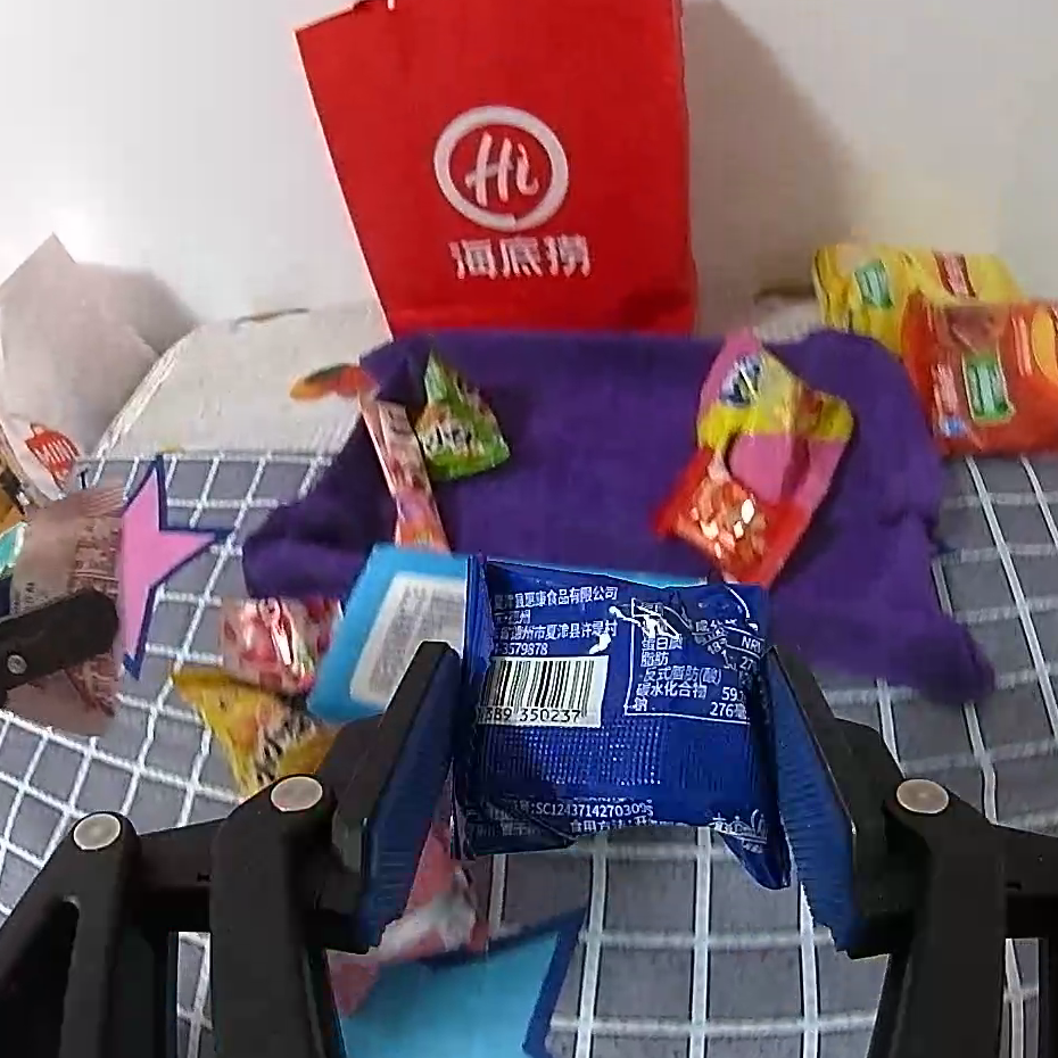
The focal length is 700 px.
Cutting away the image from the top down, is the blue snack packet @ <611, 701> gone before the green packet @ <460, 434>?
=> no
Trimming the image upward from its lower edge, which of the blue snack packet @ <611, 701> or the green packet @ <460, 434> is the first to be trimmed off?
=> the blue snack packet
